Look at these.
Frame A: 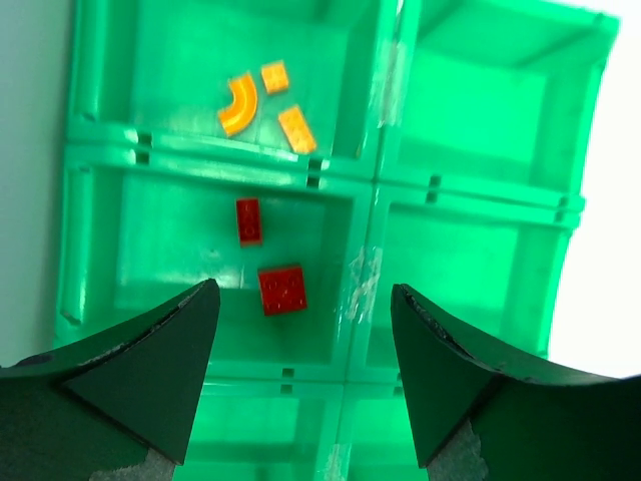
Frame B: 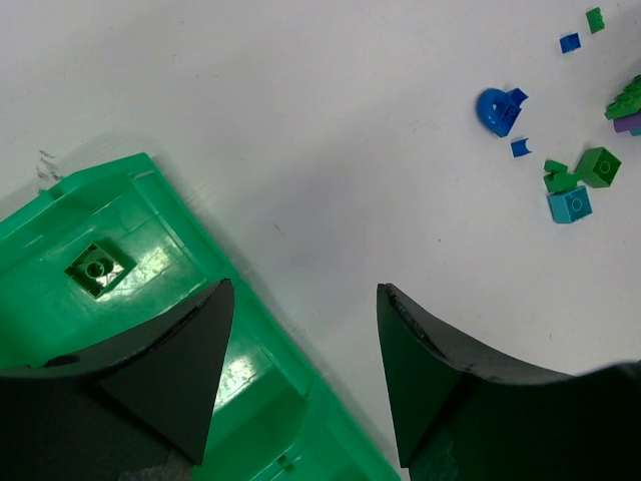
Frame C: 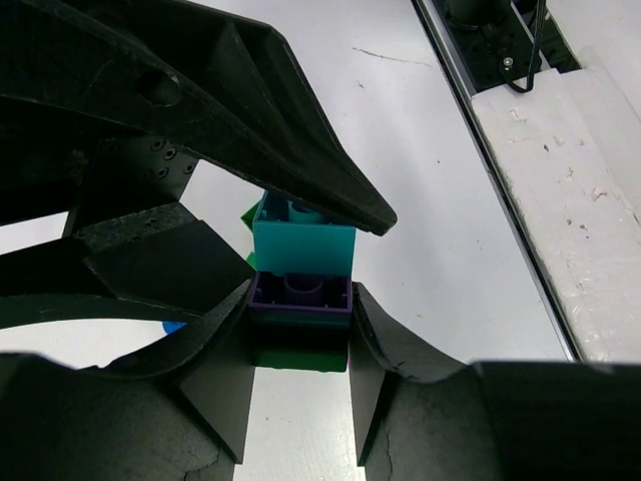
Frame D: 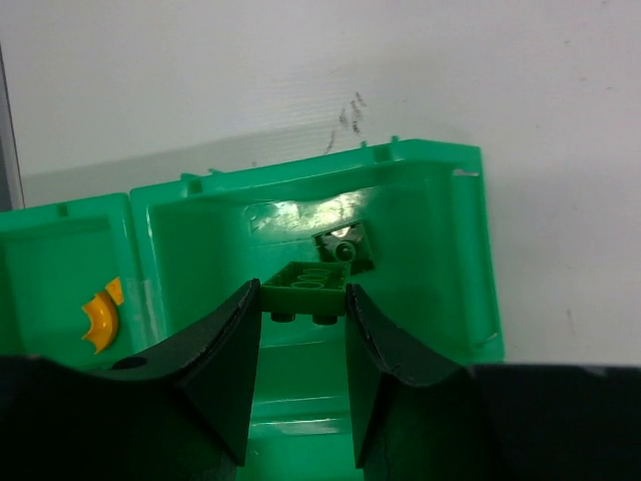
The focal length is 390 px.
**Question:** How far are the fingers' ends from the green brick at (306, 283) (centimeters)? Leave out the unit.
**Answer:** 0.3

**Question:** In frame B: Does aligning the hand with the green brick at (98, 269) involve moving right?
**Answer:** nope

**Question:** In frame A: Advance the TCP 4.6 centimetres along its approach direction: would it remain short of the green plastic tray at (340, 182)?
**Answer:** yep

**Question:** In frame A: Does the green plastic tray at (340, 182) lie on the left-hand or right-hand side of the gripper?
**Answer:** right

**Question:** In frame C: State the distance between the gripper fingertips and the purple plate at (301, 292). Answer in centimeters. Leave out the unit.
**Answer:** 2.5

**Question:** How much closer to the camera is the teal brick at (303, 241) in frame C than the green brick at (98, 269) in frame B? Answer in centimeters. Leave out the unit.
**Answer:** 17.9

